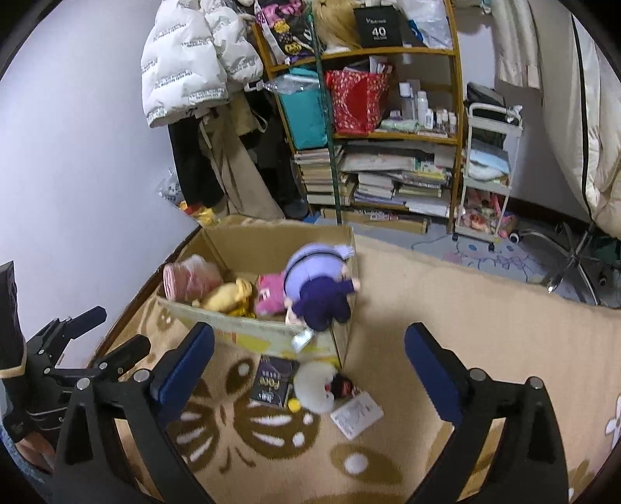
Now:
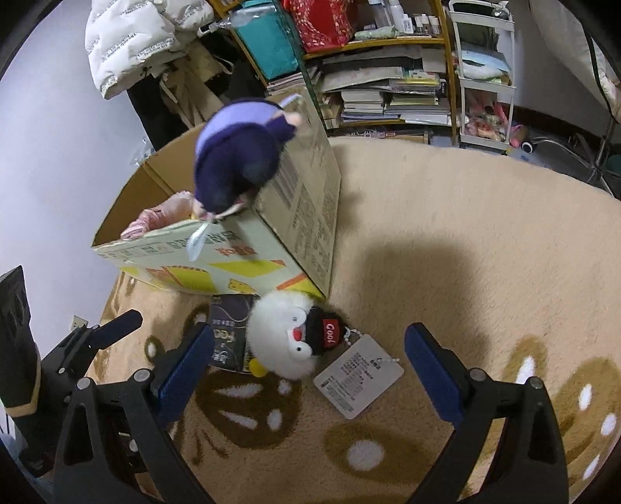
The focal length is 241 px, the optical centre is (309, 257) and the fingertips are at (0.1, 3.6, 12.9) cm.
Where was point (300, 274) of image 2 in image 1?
[335, 355]
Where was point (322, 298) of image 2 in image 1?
[339, 367]
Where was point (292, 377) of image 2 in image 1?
[319, 412]
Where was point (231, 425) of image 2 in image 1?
[261, 443]
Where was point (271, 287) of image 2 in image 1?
[311, 358]
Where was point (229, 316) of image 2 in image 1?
[276, 371]
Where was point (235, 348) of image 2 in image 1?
[280, 393]
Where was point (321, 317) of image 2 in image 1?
[340, 379]
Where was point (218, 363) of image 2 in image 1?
[263, 400]
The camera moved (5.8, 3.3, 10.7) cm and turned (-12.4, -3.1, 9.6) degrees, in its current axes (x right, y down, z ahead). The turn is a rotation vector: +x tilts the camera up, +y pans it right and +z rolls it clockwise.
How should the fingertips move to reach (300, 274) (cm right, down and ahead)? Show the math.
Same point in image 1: (335, 355)
Lens distortion: too large to triangulate
Depth by eye ~ 14.6 cm
Right of the camera = (x - centre x) * depth / focal length = (300 - 309) * 14.6 / 241 = -0.5 cm
Down from the camera = (y - centre y) * depth / focal length = (274 - 257) * 14.6 / 241 = 1.0 cm
From the fingertips = (right, down, depth) - fingertips = (-0.5, 1.0, 14.6) - (0.1, 3.6, 12.9) = (-0.6, -2.6, 1.7) cm
Between the fingers? no
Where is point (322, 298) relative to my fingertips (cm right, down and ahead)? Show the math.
Same point in image 1: (339, 367)
Lens distortion: too large to triangulate
Depth by eye ~ 17.9 cm
Right of the camera = (x - centre x) * depth / focal length = (322 - 309) * 17.9 / 241 = 1.0 cm
Down from the camera = (y - centre y) * depth / focal length = (298 - 257) * 17.9 / 241 = 3.0 cm
From the fingertips = (right, down, depth) - fingertips = (1.0, 3.0, 17.9) - (0.1, 3.6, 12.9) = (0.9, -0.6, 5.0) cm
Between the fingers? no
